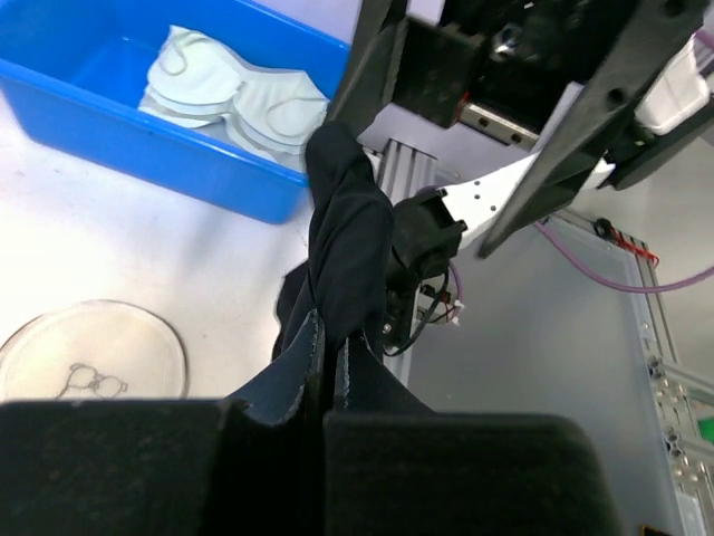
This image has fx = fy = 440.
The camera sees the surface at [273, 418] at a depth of 6.6 centimetres.
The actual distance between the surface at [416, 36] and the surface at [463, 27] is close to 2.4 centimetres.
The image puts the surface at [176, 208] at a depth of 54.3 centimetres.
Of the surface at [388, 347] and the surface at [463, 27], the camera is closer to the surface at [463, 27].
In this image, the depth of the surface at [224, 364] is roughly 46.4 centimetres.
